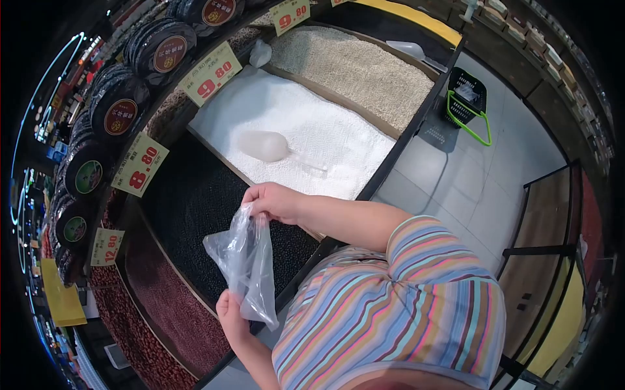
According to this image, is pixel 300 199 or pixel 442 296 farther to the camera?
pixel 300 199

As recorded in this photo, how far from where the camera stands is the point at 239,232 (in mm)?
320

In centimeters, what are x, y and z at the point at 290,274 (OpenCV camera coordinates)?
(-7.3, 20.9, 54.7)

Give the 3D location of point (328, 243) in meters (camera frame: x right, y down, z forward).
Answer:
(0.033, 0.114, 0.545)

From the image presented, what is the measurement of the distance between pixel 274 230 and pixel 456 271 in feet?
1.59

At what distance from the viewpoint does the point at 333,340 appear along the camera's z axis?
205 mm

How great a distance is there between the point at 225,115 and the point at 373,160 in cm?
54.8

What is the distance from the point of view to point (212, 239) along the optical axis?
312mm

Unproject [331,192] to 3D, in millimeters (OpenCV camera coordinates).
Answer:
(46, -29, 583)

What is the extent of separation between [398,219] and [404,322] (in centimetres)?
22.4

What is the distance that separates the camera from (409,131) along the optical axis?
0.58 metres

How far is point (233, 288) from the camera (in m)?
0.33

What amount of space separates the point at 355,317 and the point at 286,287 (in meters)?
0.37

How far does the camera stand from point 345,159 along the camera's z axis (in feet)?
1.96

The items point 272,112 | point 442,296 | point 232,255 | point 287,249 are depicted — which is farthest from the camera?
point 272,112

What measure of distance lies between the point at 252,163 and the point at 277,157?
8.0cm

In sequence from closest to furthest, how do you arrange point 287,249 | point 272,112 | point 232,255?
1. point 232,255
2. point 287,249
3. point 272,112

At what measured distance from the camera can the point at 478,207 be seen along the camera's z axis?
1.20m

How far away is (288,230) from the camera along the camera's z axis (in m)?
0.57

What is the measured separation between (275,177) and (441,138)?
4.963 ft

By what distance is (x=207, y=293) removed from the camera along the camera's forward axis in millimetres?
538

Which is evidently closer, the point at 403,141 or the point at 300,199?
the point at 300,199

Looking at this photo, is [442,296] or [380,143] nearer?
[442,296]
